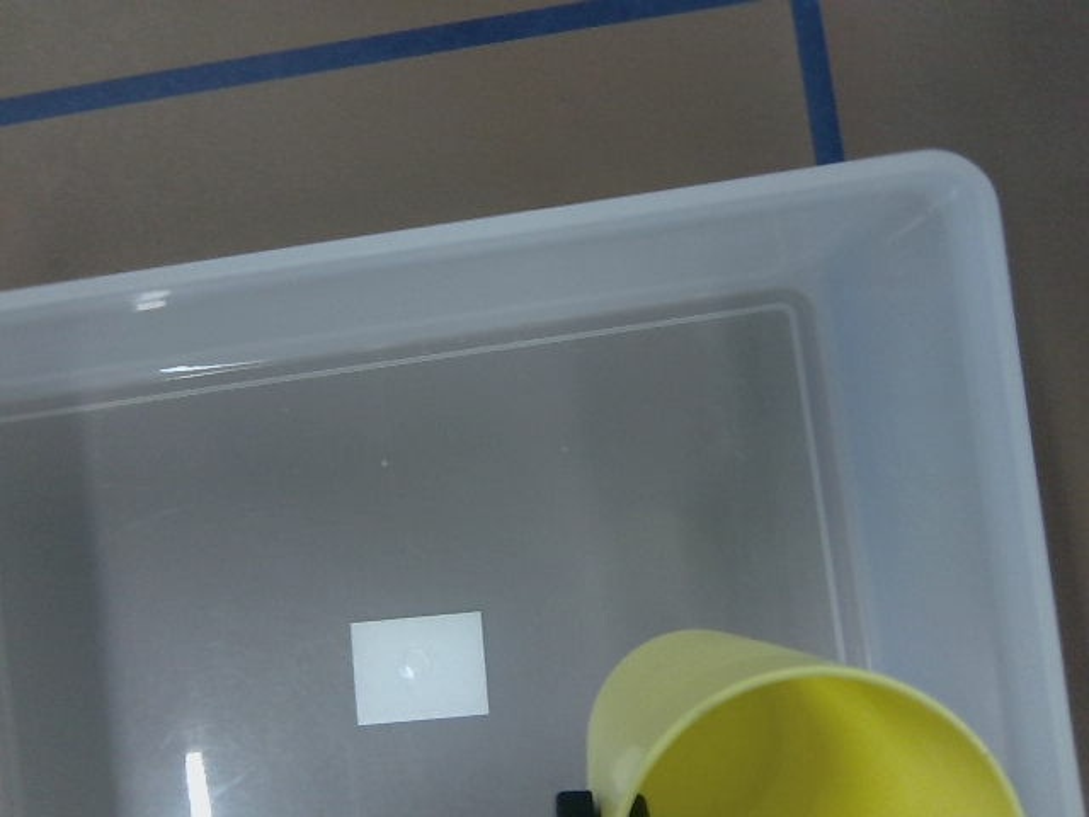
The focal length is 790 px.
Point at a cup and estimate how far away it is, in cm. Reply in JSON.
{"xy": [802, 742], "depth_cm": 21.1}
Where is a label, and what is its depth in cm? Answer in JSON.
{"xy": [419, 669], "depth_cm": 26.6}
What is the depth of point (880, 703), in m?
0.193
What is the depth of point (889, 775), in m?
0.191
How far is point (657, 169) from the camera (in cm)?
27.0
